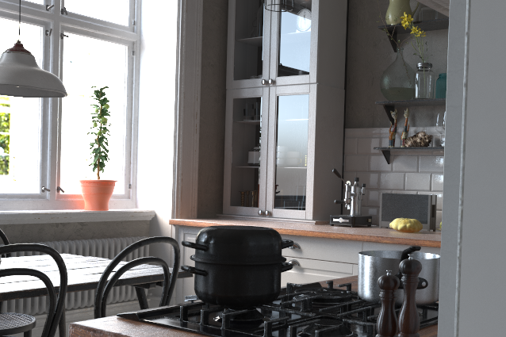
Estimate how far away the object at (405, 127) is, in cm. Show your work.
Edge pixels: (407, 107), (403, 147)
Physical size ≈ 25.6 cm
Apparent size = √((407 - 403)² + (147 - 107)²) = 40 px
Focal length ≈ 700 px
Distance = focal length · physical size / apparent size = 700 · 25.6 / 40 = 448.0 cm
